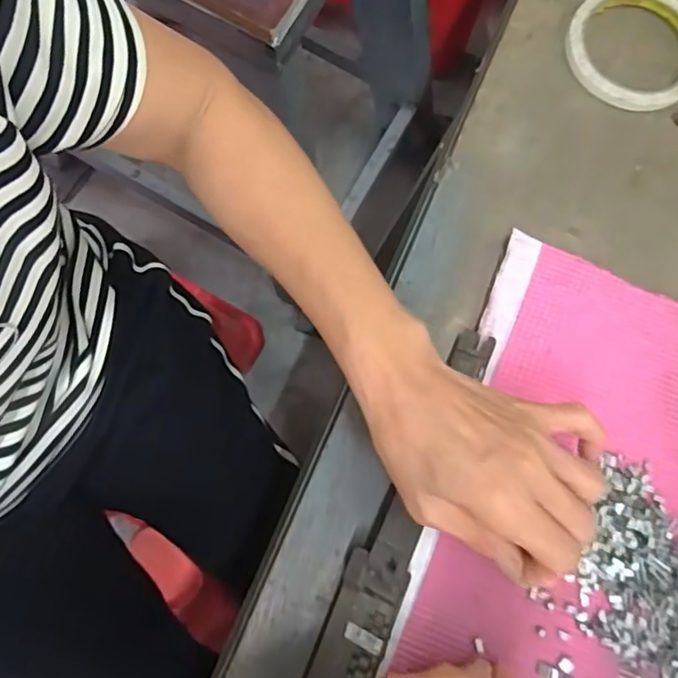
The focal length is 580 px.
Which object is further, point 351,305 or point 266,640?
point 266,640

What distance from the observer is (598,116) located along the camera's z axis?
16.31 inches

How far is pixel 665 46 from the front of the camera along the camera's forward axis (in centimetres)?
41.8

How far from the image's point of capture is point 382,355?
1.022ft

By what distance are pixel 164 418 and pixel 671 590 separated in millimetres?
426

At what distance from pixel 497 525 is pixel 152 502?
0.398 m

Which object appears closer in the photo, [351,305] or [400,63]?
[351,305]

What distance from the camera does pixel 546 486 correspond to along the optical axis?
0.297 metres

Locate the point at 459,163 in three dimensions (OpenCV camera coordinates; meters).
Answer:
(0.083, -0.123, 0.398)

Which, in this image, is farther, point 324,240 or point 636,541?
point 636,541

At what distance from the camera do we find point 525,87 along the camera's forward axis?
40.6 centimetres

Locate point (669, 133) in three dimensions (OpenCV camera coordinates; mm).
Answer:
(234, -148, 416)

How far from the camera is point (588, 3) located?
0.408 meters

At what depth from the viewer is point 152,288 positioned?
52.6 centimetres

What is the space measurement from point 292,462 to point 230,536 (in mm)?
91

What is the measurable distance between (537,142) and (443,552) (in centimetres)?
27.5

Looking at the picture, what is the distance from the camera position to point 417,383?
31.1 cm

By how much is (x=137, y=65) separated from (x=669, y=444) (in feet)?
1.230

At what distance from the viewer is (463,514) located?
314 mm

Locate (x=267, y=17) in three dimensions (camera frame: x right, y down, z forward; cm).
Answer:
(-5.8, -26.1, 43.6)

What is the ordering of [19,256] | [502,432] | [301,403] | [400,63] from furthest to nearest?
[301,403]
[400,63]
[502,432]
[19,256]

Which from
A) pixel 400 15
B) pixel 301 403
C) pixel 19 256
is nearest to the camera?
pixel 19 256

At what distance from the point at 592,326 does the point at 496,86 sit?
0.174 metres
